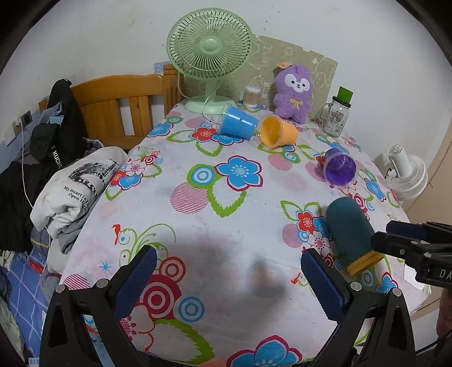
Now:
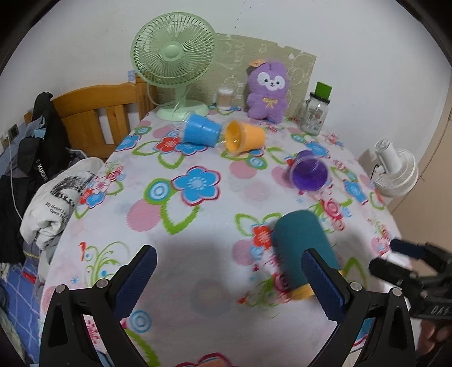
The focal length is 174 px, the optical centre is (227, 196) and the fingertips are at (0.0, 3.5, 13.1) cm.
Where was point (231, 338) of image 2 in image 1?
[287, 318]
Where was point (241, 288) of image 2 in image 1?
[293, 268]
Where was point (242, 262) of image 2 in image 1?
[291, 244]
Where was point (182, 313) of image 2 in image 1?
[236, 297]
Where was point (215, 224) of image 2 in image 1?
[263, 209]
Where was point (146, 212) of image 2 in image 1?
[191, 195]
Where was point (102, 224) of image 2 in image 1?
[140, 206]
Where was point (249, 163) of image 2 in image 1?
[284, 157]
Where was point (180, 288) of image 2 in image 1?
[234, 271]
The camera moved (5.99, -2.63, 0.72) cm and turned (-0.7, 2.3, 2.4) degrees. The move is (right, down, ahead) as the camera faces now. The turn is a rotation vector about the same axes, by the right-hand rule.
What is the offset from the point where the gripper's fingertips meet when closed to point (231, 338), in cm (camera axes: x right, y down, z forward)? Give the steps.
Match in image 1: (287, 318)
Lens distortion: too large to triangulate
Depth ≈ 14.4 cm
Right of the camera ≈ 0.4 cm
Down from the camera ≈ 15.4 cm
Offset = (right, down, depth) − fingertips = (0.4, 15.4, 14.4) − (0.0, 3.5, 13.1) = (0.4, 11.9, 1.3) cm
Is that point where the fingertips would close? no
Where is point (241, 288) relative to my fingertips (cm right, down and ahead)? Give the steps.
Match in image 1: (293, 268)
Lens distortion: too large to triangulate
Depth ≈ 18.8 cm
Right of the camera ≈ 1.7 cm
Down from the camera ≈ 10.9 cm
Offset = (right, down, depth) − fingertips = (1.7, 10.9, 18.8) − (0.0, 3.5, 13.1) = (1.7, 7.4, 5.7) cm
Is that point where the fingertips would close? no
